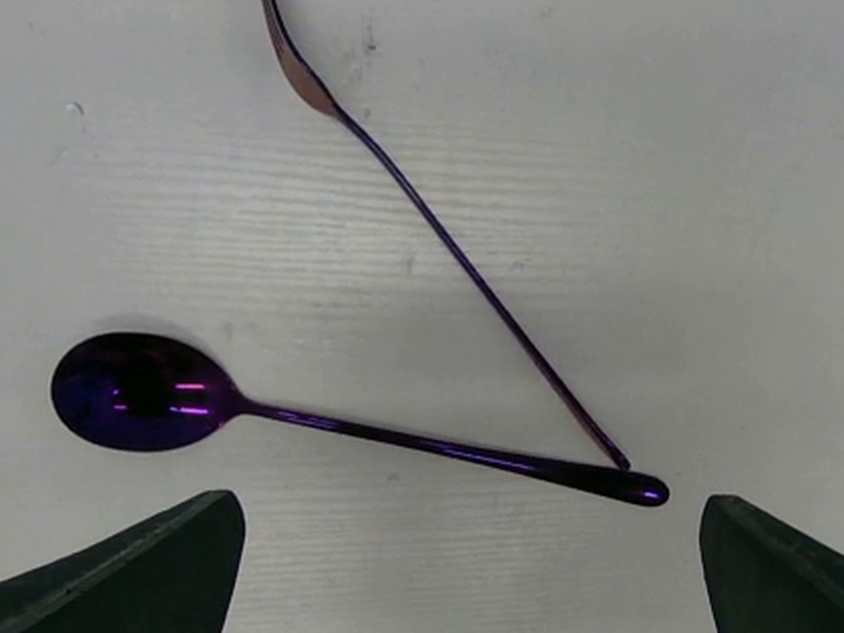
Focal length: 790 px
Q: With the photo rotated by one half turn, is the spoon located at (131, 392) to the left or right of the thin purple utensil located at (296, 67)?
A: right
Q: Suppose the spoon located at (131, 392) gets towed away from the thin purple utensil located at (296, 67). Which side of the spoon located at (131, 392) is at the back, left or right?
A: right
